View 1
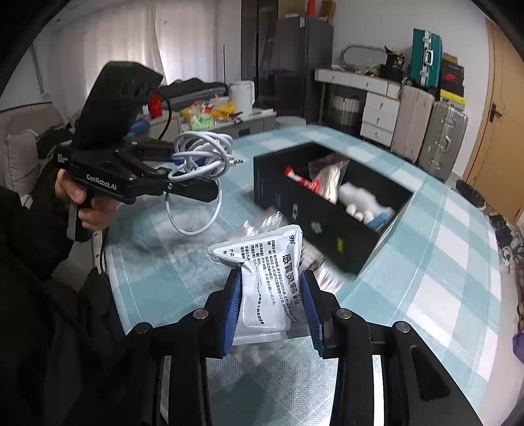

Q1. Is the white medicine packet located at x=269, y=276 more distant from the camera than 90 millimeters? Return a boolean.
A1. true

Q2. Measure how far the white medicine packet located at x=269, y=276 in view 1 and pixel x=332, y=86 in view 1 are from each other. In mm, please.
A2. 2524 millimeters

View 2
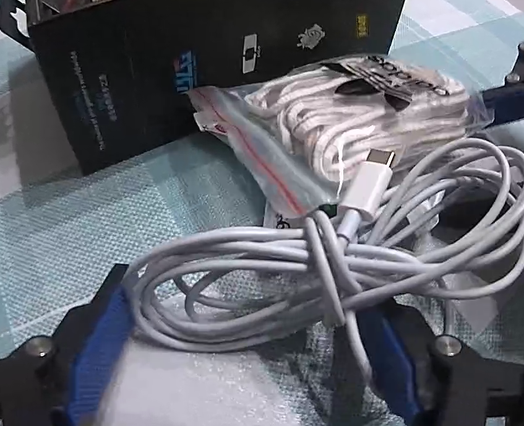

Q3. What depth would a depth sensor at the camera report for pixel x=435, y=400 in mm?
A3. 68 millimeters

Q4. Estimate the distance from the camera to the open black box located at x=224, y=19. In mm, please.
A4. 125 millimeters

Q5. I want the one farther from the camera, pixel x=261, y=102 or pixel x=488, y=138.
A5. pixel x=488, y=138

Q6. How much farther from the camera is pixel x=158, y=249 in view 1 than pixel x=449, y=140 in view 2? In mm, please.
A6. 79 millimeters

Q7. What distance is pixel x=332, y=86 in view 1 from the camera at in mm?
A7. 1856 millimeters

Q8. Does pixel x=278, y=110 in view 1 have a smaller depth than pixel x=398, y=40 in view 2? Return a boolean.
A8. false

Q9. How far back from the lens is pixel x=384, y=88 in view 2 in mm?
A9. 146 millimeters

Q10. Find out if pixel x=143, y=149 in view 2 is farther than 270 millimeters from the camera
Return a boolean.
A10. false

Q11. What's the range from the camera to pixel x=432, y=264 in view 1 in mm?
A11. 212 millimeters

